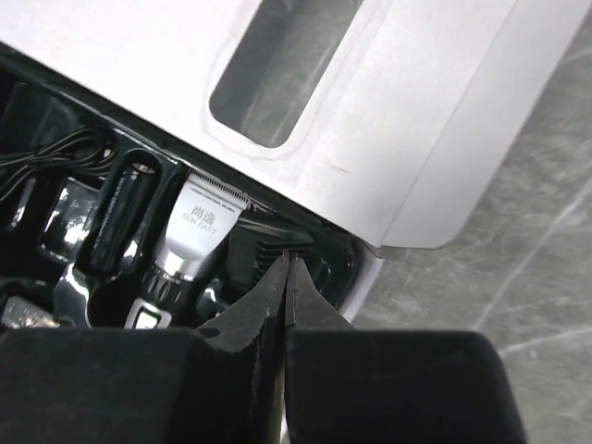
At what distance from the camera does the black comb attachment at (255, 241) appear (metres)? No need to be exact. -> The depth is 0.21 metres.
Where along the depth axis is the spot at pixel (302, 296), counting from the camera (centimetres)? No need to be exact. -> 10 centimetres.
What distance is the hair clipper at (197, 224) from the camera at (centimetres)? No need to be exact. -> Close to 21 centimetres.
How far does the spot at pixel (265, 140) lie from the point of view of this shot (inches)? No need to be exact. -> Around 10 inches.
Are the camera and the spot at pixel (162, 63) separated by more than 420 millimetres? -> Nope
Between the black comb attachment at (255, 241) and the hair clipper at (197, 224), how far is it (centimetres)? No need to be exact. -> About 4 centimetres, straight-line.
